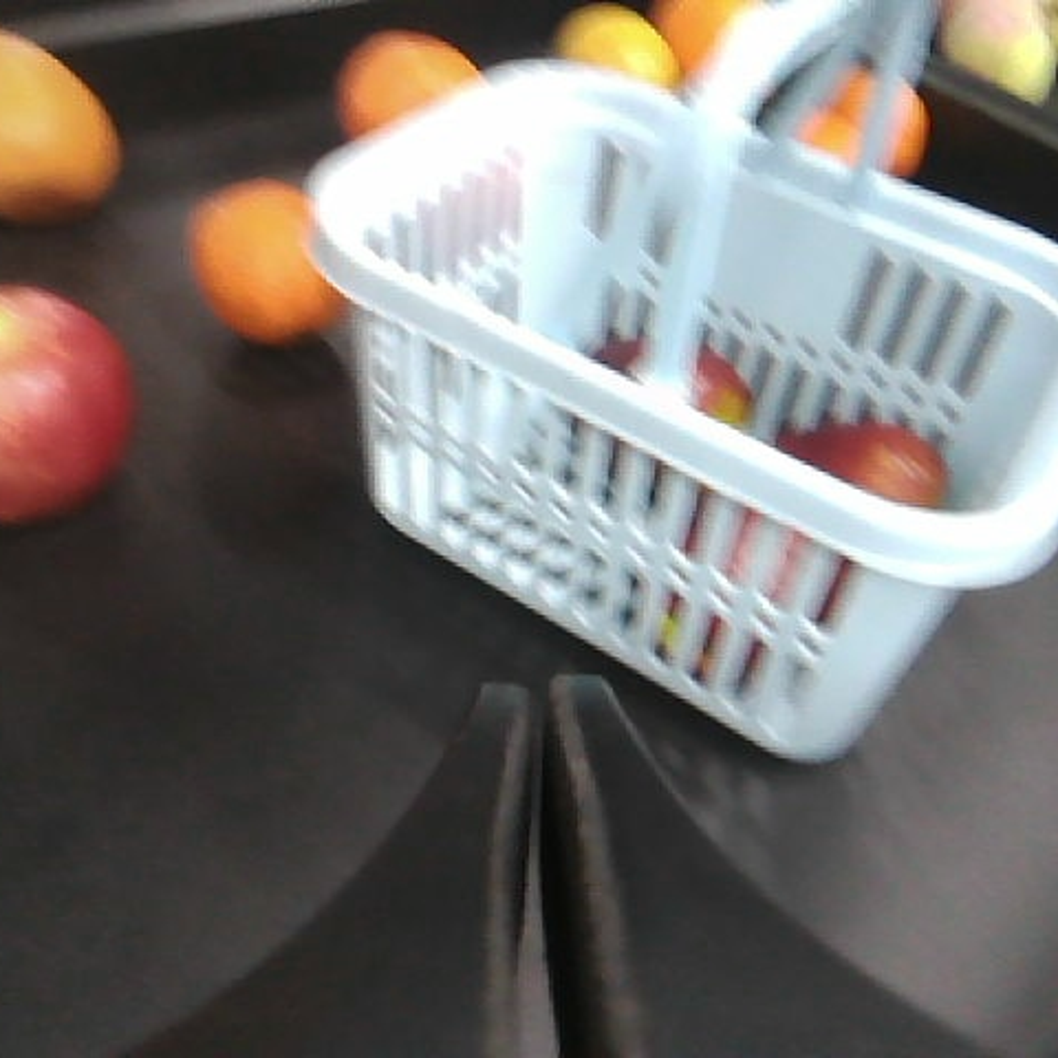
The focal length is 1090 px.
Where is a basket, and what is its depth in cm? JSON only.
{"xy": [563, 208], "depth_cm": 51.1}
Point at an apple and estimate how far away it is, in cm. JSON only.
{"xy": [1, 395], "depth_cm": 41.0}
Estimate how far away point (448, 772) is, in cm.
9.4
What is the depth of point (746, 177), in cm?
46.5
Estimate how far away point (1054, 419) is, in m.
0.370
